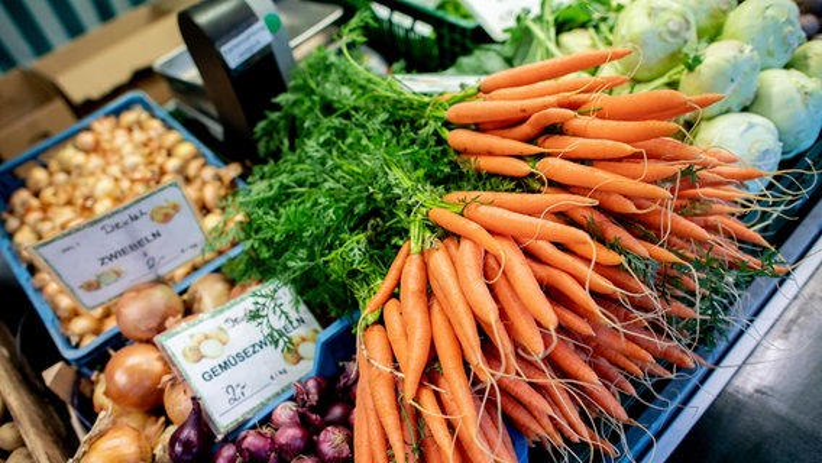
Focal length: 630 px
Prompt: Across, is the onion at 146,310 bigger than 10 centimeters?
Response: nope

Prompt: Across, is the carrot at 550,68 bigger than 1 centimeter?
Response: yep

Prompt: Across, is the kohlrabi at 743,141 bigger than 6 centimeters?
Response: yep

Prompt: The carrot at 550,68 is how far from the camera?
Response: roughly 70.7 centimeters

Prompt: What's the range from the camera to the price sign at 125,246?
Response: roughly 75.3 centimeters

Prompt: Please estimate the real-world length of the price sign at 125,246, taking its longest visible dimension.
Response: roughly 18.6 centimeters

